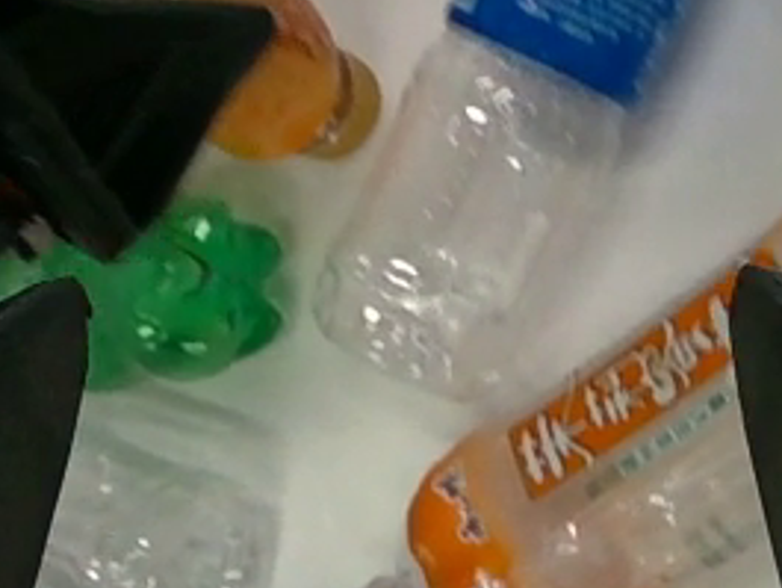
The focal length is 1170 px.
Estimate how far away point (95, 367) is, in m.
0.39
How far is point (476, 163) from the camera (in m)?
0.32
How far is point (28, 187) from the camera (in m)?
0.27
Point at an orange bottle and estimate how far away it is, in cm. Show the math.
Pixel: (582, 509)
Endpoints: (614, 349), (751, 542)
Span in pixels = √((751 - 614)² + (542 - 349)²) = 237 px
Real span ≈ 5.4 cm
Distance from the camera = focal length · real span / span in pixels = 1170 · 5.4 / 237 = 26.7 cm
